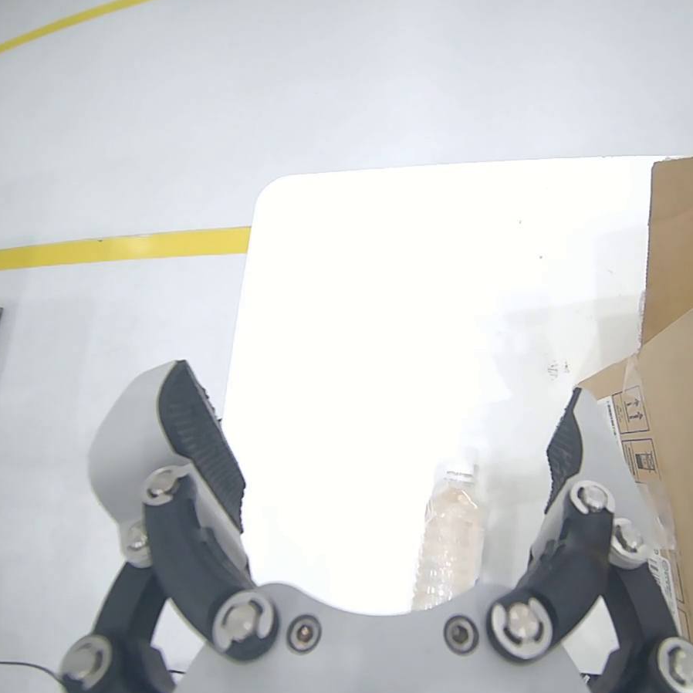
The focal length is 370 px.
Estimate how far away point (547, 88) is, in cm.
118.0
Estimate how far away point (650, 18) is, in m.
1.180
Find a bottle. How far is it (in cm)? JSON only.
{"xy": [451, 533], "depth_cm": 40.2}
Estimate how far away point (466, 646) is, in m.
0.057
